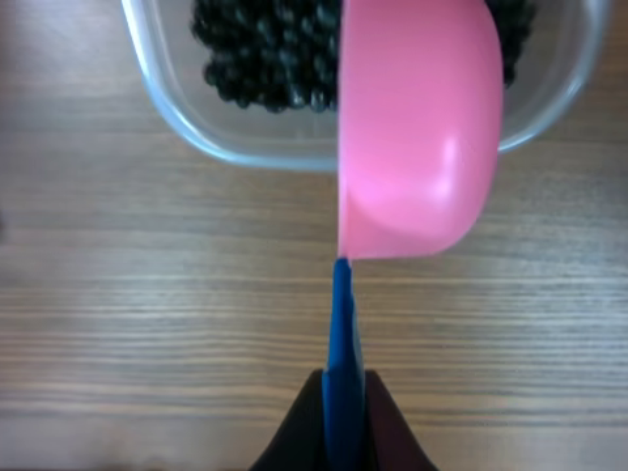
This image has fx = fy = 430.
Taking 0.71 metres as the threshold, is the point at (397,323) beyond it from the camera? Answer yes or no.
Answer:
No
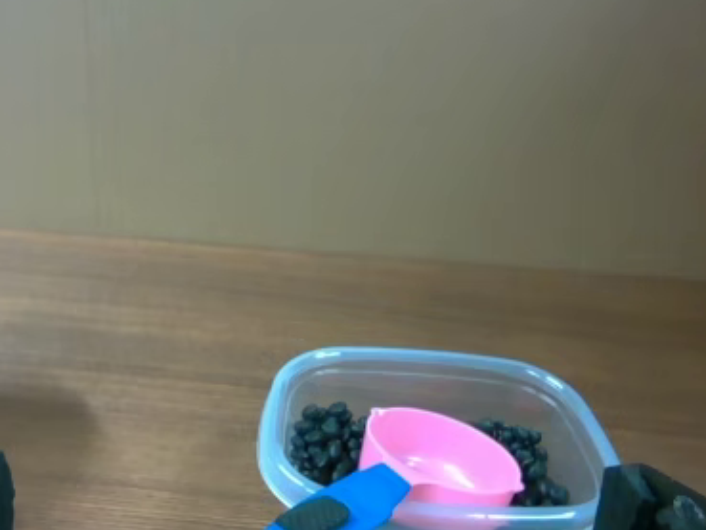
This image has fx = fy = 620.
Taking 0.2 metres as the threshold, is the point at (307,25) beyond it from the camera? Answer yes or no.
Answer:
Yes
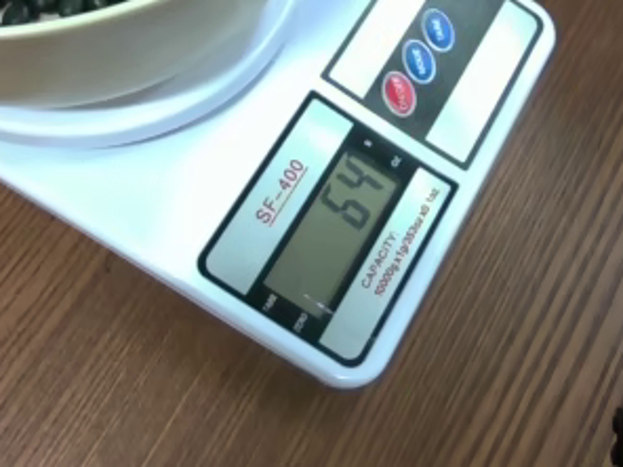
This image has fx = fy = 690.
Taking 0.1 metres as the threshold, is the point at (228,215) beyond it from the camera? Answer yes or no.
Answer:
Yes
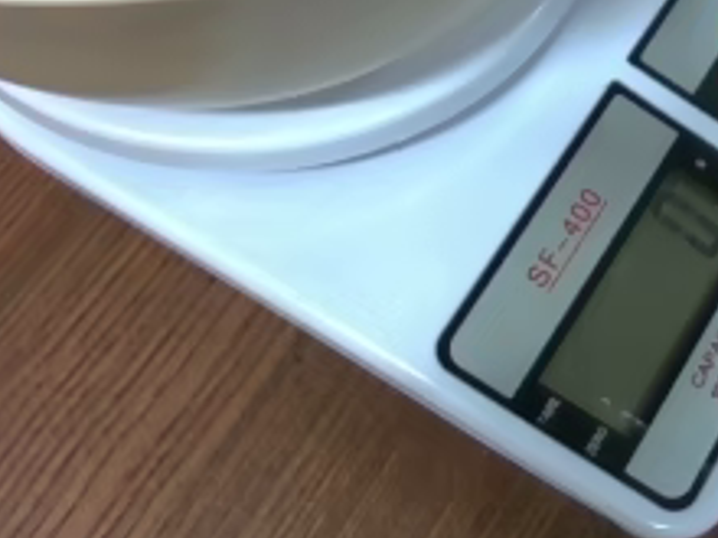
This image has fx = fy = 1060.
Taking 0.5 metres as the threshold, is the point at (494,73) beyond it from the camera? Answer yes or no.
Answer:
No
